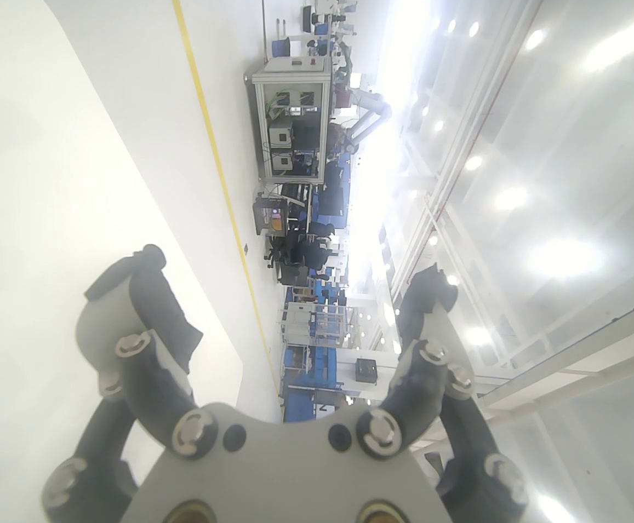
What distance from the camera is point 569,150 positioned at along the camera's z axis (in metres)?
4.125

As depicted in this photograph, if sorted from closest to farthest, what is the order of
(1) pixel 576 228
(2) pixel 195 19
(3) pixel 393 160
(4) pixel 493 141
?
(2) pixel 195 19
(1) pixel 576 228
(4) pixel 493 141
(3) pixel 393 160

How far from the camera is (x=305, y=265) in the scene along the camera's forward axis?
14.694ft

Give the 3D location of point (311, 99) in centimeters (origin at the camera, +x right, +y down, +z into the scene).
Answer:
(-8.5, -184.1, 280.5)

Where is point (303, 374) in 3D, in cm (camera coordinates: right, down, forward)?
(-39.1, 287.4, 614.4)

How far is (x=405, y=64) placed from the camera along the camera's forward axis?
5576 millimetres

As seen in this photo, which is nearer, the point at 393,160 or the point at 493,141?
the point at 493,141

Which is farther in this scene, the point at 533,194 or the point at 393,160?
the point at 393,160

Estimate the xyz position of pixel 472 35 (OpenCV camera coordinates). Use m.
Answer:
(2.983, -4.428, 5.173)

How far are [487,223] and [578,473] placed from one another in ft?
13.678

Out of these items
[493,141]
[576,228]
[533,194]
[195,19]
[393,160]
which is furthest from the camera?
[393,160]

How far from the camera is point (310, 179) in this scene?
3331mm

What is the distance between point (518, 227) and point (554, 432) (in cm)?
341.6

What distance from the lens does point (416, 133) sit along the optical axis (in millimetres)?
6439

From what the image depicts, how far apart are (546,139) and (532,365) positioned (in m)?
3.845

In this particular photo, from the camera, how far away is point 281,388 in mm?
6074

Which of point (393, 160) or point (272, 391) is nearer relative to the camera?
point (272, 391)

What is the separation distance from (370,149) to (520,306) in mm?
4455

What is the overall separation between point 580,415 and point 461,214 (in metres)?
4.068

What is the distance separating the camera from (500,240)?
5287 mm

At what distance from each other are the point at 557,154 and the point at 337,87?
3.769 meters

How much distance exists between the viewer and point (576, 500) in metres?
3.746

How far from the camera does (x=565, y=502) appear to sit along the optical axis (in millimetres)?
3852
